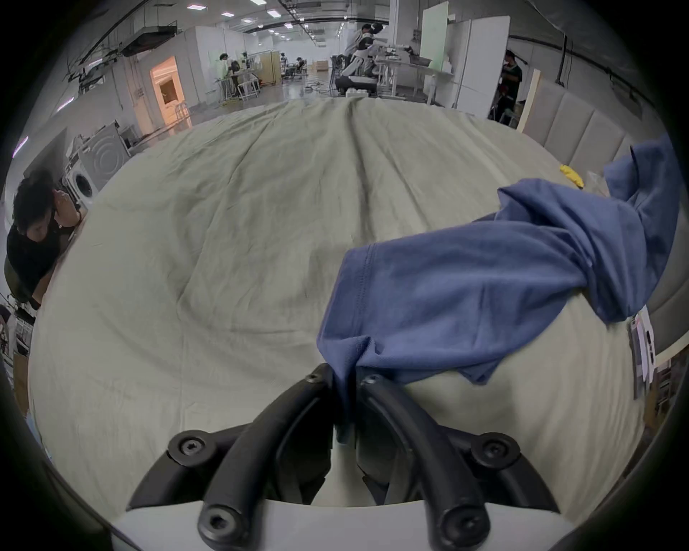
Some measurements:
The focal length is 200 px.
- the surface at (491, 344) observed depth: 11 centimetres
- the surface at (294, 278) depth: 15 centimetres
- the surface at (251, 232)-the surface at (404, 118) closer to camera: The surface at (251, 232)
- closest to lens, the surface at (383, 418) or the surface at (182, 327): The surface at (383, 418)
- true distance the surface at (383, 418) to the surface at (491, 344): 10 centimetres
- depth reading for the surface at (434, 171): 24 centimetres
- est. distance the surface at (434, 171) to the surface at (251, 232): 24 centimetres
